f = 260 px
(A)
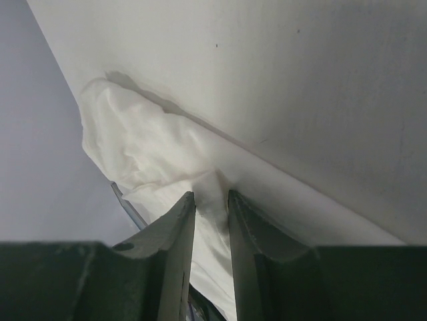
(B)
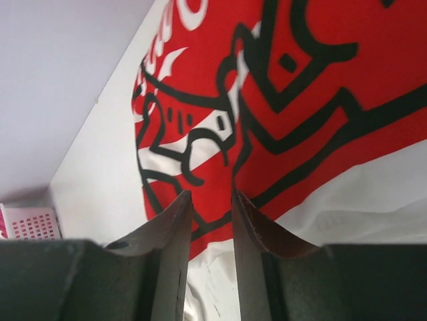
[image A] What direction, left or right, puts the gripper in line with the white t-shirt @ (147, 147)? left
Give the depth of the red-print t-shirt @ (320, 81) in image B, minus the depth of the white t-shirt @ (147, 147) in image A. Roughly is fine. -8 cm
